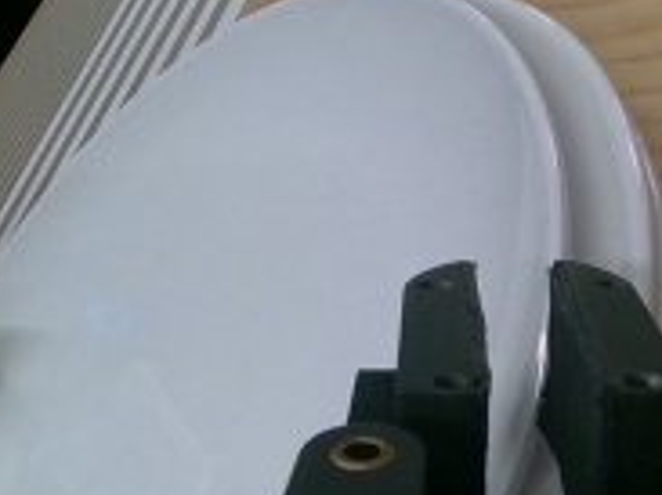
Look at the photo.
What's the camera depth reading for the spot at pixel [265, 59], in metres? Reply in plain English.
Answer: Maybe 0.221 meters.
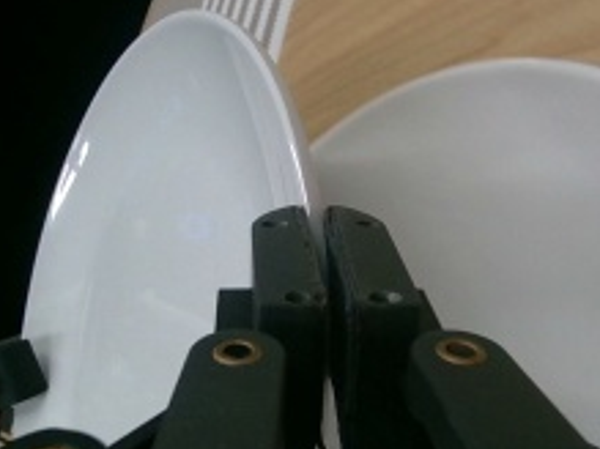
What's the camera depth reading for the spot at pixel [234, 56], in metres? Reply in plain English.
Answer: Maybe 0.176 meters.
